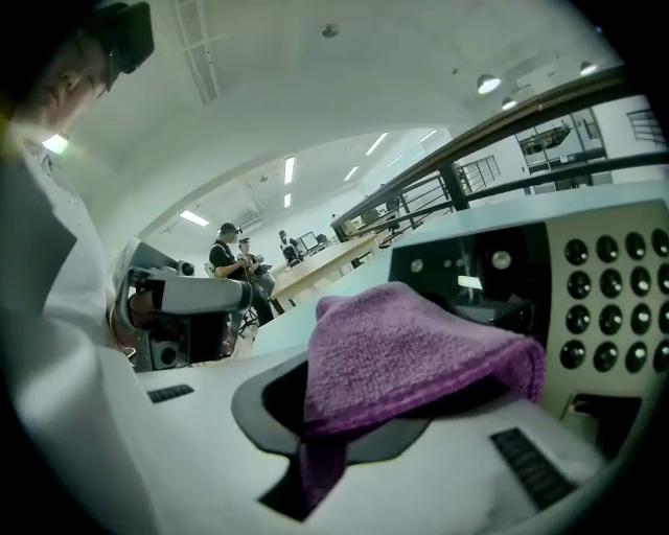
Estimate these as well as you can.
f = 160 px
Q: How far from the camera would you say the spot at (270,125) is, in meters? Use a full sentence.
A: Relative to the camera, the spot at (270,125) sits at a depth of 1.489 meters.
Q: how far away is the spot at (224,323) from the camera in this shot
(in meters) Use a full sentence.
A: The spot at (224,323) appears at a camera distance of 0.124 meters.
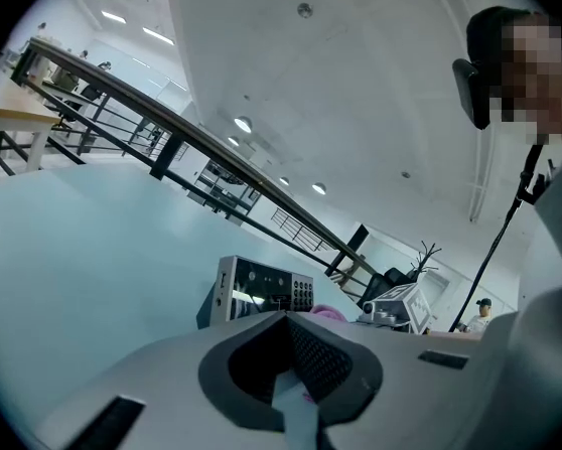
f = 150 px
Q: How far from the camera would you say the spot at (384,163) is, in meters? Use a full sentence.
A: Relative to the camera, the spot at (384,163) sits at a depth of 2.912 meters.
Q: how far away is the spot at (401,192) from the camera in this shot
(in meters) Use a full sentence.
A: The spot at (401,192) appears at a camera distance of 3.225 meters.
